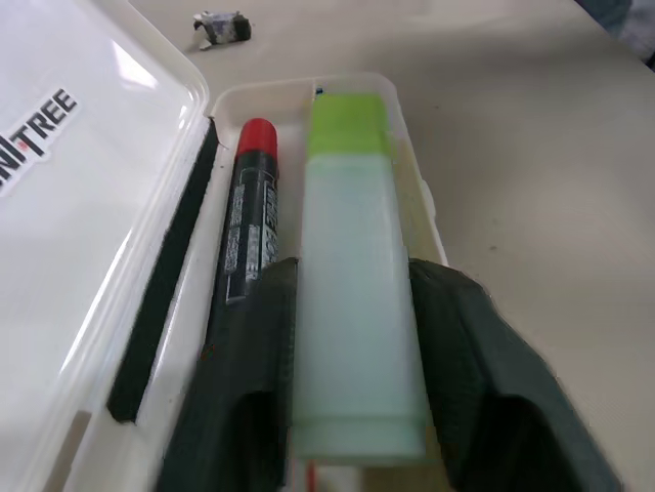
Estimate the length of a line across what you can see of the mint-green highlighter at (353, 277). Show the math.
Physical size: about 2.5 cm
Endpoints: (299, 276), (408, 280)
Size in pixels = sqrt((408 - 299)^2 + (280 - 276)^2) = 109 px
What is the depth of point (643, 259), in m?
0.127
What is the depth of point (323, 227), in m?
0.105
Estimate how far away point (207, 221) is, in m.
0.149
